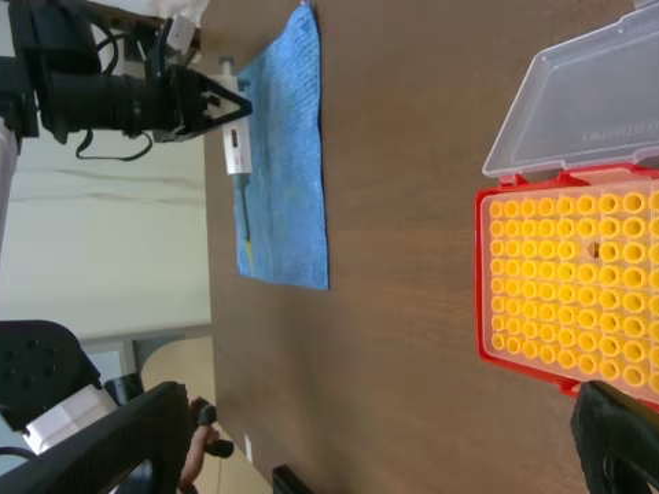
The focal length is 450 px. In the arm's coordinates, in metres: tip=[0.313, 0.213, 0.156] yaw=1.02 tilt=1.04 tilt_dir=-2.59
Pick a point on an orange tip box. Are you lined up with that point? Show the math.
Orange tip box: at (647, 266)
Spot straight below the gripper: (641, 324)
Error right in the image ≈ 0.000 m
Error up in the image ≈ 0.020 m
Image right, in the arm's axes = (cos(yaw), sin(yaw)) = (cos(1.02), sin(1.02)) = (0.523, 0.852)
Image up, in the arm's axes = (-sin(yaw), cos(yaw)) = (-0.852, 0.523)
Move = error right × image right + error up × image up = 0.000 × (0.523, 0.852) + 0.020 × (-0.852, 0.523) = (-0.017, 0.010) m
New position = tip + move = (0.313, 0.213) + (-0.017, 0.010) = (0.296, 0.223) m
Length of the move = √((-0.017)² + 0.010²) = 0.01972 m
Lined up (within 0.02 m)? 0.01972 < 0.02, so yes
